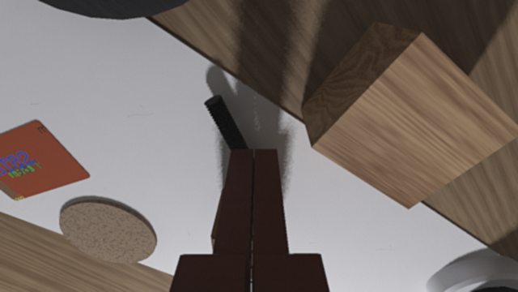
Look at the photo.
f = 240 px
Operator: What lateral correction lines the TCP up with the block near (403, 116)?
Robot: 6.7 cm to the right
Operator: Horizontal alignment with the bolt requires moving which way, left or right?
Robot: left
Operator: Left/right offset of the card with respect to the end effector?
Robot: 17.1 cm to the left
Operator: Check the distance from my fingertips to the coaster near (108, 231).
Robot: 16.9 cm
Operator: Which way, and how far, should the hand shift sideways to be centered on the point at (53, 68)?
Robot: 12.4 cm to the left
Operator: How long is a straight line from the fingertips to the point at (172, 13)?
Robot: 9.7 cm
